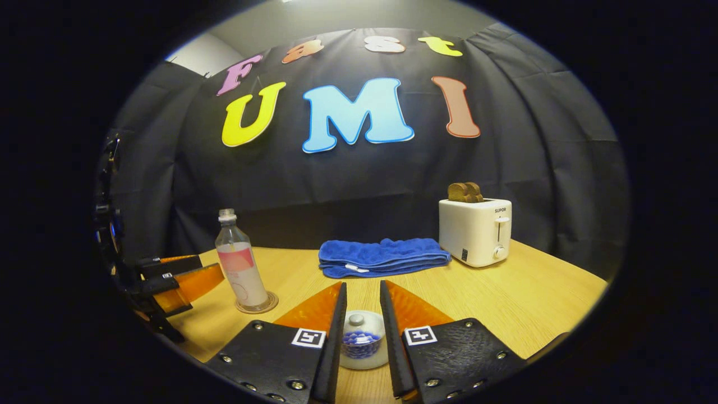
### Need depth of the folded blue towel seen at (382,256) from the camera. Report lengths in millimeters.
431

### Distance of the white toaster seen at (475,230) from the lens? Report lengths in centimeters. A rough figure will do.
33

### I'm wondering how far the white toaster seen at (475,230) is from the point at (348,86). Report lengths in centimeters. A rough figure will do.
67

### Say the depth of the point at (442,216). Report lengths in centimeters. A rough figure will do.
50

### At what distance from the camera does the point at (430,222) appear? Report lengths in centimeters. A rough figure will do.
55

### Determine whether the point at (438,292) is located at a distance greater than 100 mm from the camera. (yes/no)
Yes

